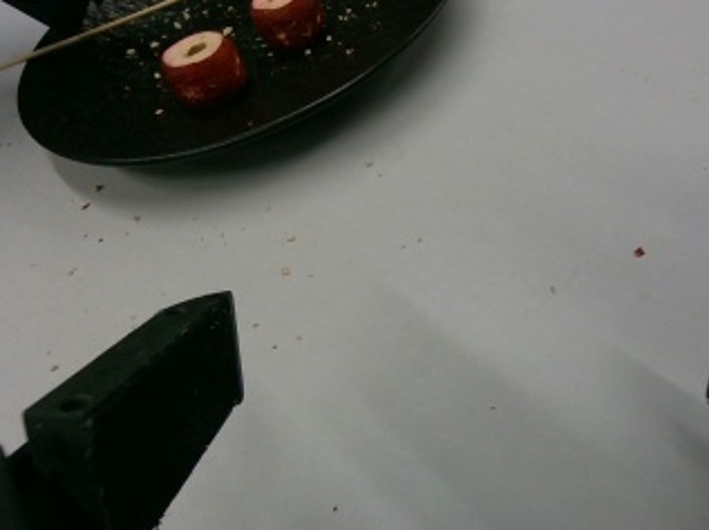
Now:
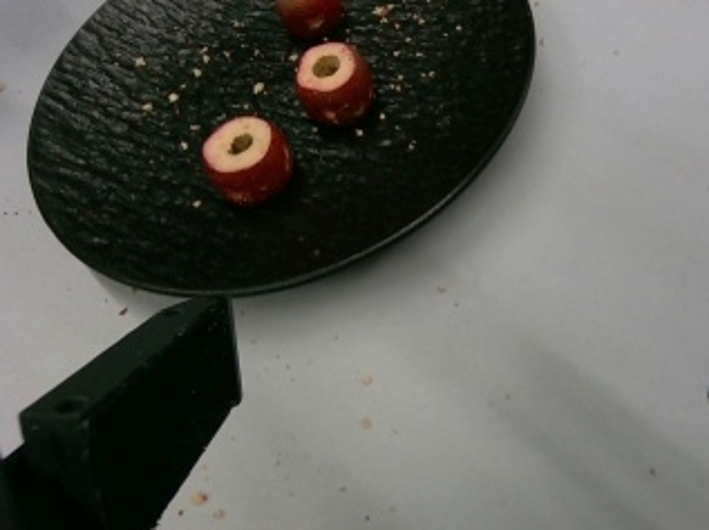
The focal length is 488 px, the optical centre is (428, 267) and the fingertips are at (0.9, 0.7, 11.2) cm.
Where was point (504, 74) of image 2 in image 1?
out of view
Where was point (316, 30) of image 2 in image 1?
out of view
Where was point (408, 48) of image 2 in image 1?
out of view
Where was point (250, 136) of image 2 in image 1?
[204, 43]
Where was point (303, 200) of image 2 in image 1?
[250, 100]
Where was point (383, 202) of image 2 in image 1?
[317, 90]
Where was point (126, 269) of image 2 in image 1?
[84, 147]
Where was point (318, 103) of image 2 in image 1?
[269, 22]
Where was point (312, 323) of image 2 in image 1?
[250, 200]
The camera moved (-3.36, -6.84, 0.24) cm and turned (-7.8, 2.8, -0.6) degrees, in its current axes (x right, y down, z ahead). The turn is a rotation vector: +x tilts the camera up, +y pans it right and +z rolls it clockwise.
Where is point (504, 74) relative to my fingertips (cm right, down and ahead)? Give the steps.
In image 1: out of view, so can't triangulate
Depth: about 17.7 cm
Right of the camera = (x - centre x) * depth / focal length = (504 - 428) * 17.7 / 488 = 2.8 cm
Down from the camera = (y - centre y) * depth / focal length = (74 - 267) * 17.7 / 488 = -7.0 cm
From the fingertips = (right, down, depth) - fingertips = (2.8, -7.0, 17.7) - (0.9, 0.7, 11.2) = (1.9, -7.7, 6.5) cm
Between the fingers? no
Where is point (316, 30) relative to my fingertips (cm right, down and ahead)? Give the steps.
In image 1: out of view, so can't triangulate
Depth: about 21.3 cm
Right of the camera: about -4.9 cm
Down from the camera: about -10.5 cm
From the fingertips = (right, down, depth) - fingertips = (-4.9, -10.5, 21.3) - (0.9, 0.7, 11.2) = (-5.8, -11.2, 10.1) cm
Between the fingers? no
